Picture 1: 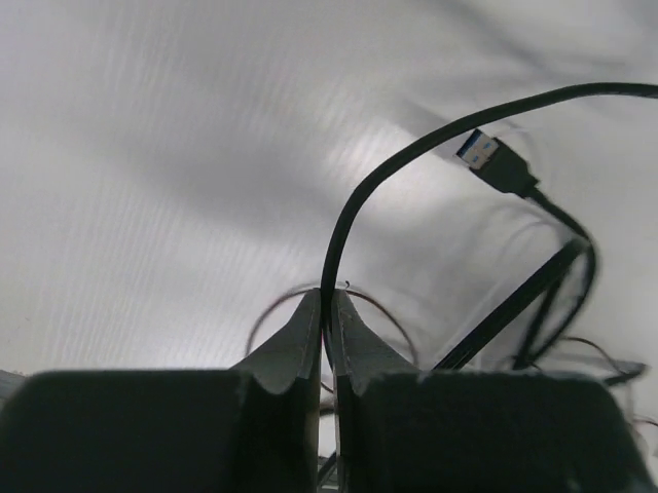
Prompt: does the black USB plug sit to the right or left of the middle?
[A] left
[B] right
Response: B

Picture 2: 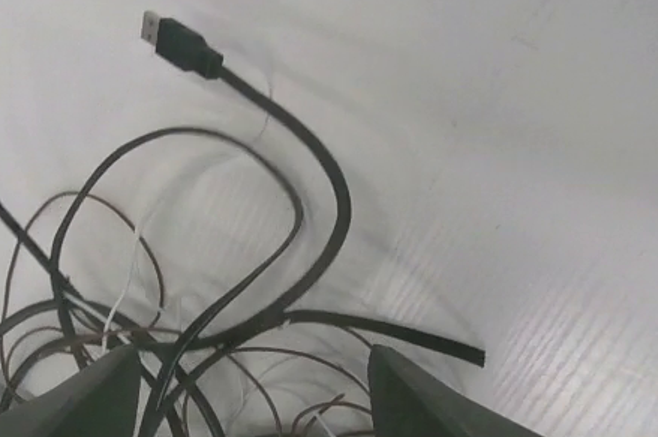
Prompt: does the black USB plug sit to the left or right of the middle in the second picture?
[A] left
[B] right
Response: A

